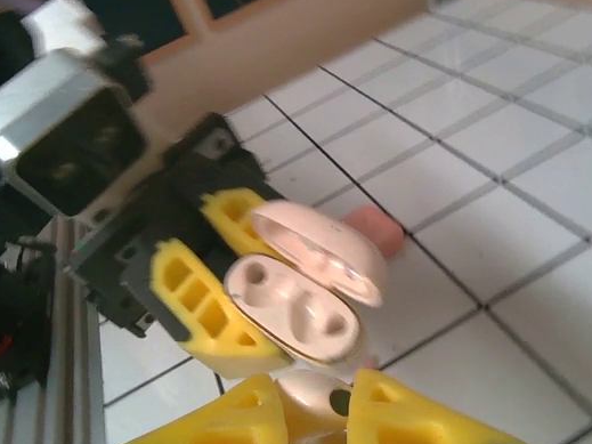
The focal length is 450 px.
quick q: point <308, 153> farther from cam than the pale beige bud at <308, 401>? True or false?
True
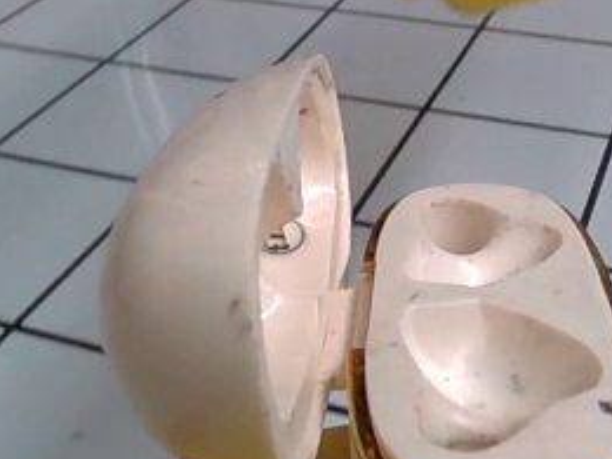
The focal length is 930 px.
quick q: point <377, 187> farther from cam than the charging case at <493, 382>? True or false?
True
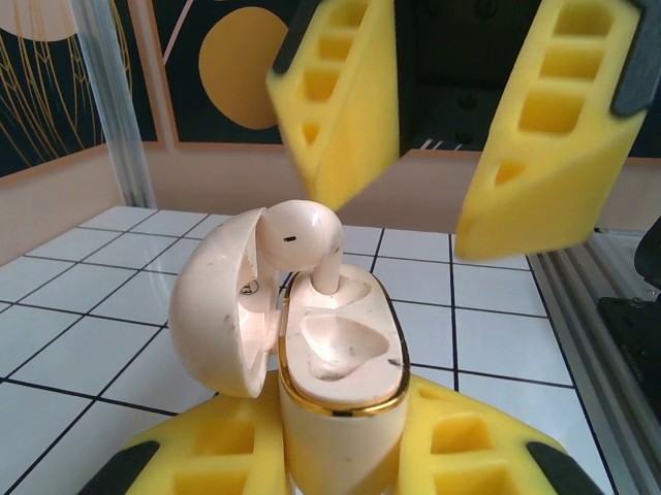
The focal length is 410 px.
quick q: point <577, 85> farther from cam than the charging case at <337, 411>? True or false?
True
